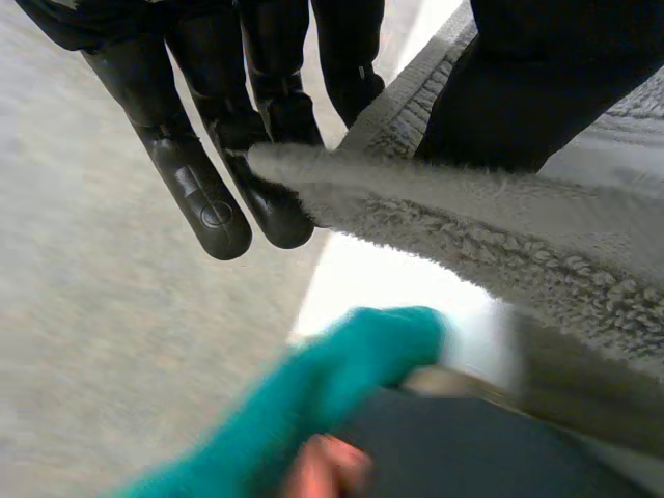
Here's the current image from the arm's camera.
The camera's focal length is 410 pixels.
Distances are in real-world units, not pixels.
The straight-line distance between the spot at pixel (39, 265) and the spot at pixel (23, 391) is 14.7 cm.
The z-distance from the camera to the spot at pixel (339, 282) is 50.0 cm.
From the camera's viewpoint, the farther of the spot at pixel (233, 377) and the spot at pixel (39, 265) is the spot at pixel (233, 377).
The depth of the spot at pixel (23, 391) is 46.6 cm.
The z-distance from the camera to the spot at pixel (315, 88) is 60.6 cm.
